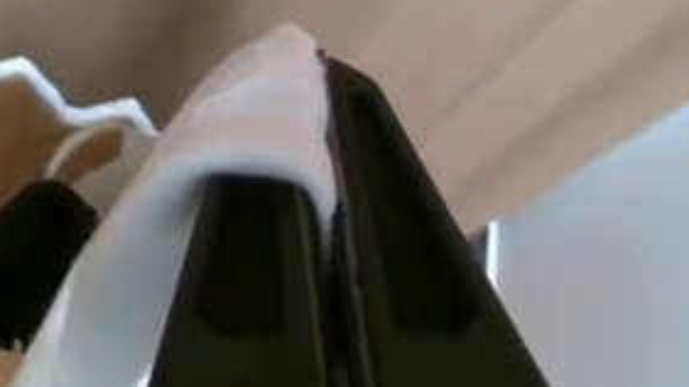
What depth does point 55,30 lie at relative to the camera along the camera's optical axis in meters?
1.23

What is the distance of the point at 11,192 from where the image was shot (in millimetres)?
1298

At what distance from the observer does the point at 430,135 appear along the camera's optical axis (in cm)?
132.2

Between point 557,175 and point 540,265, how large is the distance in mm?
158

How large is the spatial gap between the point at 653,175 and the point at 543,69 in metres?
0.21

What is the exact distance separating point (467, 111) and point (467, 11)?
0.24 m

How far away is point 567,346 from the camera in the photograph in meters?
1.24

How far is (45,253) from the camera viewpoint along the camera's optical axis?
908 mm

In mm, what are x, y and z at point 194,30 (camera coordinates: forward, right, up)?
(1158, -222, 242)

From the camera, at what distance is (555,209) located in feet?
4.52

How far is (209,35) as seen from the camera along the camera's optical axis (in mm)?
1140

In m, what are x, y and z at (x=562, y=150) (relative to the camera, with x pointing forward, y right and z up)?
(1.276, 0.332, 0.069)

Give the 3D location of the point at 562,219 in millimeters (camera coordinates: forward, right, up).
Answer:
(1347, 347, -38)

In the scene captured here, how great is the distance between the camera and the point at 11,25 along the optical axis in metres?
1.25

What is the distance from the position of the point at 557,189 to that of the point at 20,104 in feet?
3.08

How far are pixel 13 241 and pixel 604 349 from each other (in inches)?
31.47

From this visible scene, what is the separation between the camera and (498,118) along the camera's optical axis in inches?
49.34
